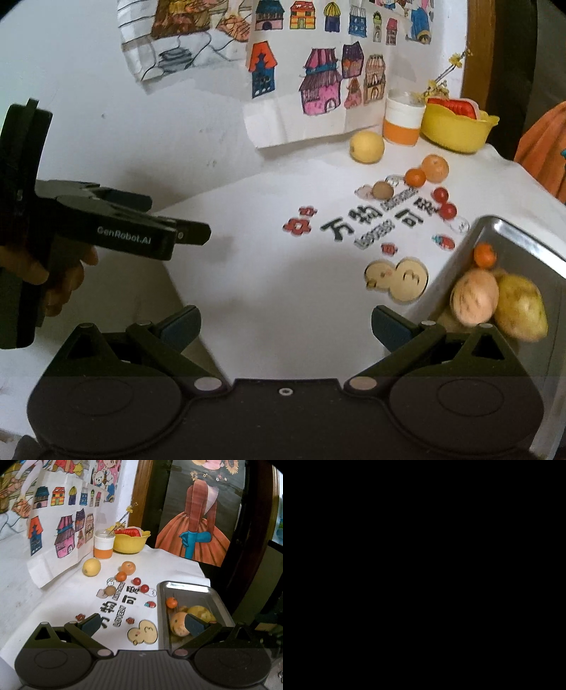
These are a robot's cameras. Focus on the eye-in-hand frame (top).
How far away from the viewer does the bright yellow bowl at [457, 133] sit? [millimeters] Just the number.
426
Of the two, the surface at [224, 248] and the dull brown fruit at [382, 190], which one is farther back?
dull brown fruit at [382, 190]
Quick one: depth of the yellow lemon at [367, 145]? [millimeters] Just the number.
389
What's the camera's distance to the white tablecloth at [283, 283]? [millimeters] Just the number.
245
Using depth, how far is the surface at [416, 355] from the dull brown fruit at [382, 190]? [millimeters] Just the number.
298
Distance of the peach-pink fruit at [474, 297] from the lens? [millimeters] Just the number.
175
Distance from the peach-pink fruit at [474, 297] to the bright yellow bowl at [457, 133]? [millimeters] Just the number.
418
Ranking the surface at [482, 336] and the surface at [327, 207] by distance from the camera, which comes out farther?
surface at [327, 207]
